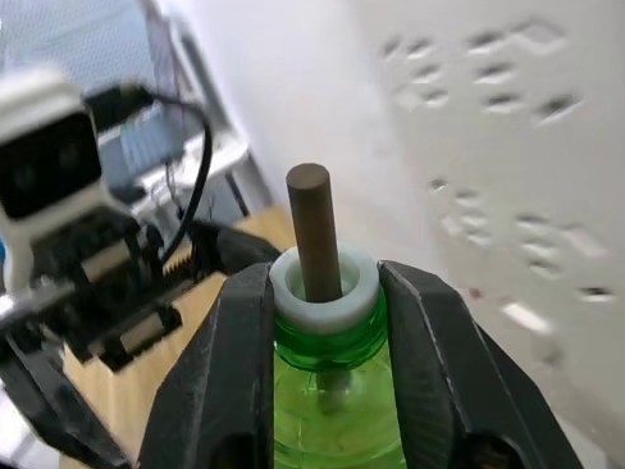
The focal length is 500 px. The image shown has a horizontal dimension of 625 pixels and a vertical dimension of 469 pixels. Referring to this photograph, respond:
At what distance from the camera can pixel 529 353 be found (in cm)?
15.9

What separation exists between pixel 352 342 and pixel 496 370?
0.102 feet

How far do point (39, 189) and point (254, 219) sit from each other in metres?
0.518

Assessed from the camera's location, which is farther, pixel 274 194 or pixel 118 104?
pixel 274 194

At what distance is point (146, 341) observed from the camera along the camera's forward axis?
0.680ft

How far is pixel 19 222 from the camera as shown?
0.587 ft

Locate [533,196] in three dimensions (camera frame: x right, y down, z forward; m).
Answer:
(0.049, -0.008, 0.113)

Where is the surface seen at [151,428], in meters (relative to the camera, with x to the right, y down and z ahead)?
(-0.020, 0.024, 0.062)

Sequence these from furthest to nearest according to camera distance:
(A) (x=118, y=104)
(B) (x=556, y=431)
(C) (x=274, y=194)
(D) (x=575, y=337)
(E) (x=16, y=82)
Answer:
(C) (x=274, y=194) > (A) (x=118, y=104) > (E) (x=16, y=82) > (D) (x=575, y=337) > (B) (x=556, y=431)

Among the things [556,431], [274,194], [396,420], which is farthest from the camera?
[274,194]

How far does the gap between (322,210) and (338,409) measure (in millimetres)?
41

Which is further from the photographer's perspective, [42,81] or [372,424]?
[42,81]

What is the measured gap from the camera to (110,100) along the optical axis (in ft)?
0.664

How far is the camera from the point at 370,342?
0.314ft

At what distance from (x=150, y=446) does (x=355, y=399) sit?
0.048m

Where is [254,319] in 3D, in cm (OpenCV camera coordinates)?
(-0.9, 1.3, 7.5)

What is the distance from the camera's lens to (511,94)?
3.84 inches

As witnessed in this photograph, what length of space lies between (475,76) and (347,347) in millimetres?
61

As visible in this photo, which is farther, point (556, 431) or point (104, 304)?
point (104, 304)

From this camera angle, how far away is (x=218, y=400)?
63 millimetres

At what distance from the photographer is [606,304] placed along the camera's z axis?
0.113 m

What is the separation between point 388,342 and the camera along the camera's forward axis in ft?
0.313

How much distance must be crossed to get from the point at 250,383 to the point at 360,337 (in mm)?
34
